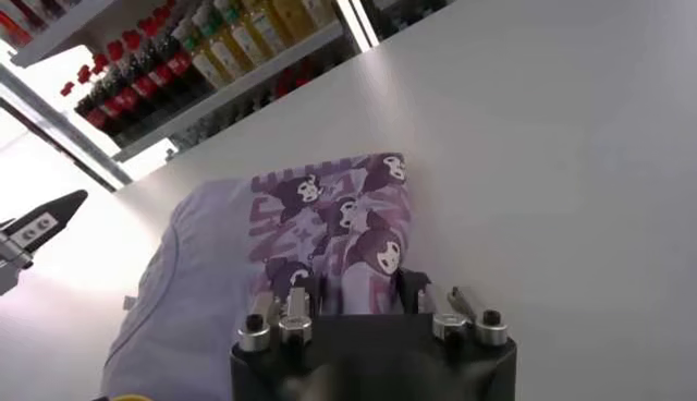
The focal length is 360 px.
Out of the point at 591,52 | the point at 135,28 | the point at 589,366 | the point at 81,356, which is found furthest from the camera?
the point at 135,28

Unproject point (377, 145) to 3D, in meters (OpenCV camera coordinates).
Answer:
(0.024, -0.055, 0.346)

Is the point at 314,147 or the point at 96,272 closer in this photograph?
the point at 314,147

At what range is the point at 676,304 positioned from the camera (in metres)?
0.159

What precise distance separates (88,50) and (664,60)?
1.807 metres

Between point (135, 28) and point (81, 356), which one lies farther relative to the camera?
point (135, 28)

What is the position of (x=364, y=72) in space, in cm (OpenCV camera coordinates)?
(1.6, -16.9, 46.5)

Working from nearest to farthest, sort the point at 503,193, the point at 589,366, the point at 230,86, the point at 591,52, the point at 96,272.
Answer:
the point at 589,366, the point at 503,193, the point at 591,52, the point at 96,272, the point at 230,86

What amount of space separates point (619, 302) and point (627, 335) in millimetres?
16

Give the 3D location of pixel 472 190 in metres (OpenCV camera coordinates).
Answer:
(0.086, -0.009, 0.256)

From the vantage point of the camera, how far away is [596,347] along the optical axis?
6.38 inches

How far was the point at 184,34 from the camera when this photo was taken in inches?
39.49

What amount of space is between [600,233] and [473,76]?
206mm

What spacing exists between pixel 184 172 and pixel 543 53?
490 mm

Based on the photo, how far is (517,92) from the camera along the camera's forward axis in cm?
30.1

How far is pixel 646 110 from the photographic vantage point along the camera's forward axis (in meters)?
0.229

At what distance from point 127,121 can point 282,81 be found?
524 mm

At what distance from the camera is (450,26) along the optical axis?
1.437ft

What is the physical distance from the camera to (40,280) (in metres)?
0.547

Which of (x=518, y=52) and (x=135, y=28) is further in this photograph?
(x=135, y=28)

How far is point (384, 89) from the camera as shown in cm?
40.9

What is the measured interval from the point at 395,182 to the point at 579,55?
194 millimetres

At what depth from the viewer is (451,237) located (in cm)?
23.9
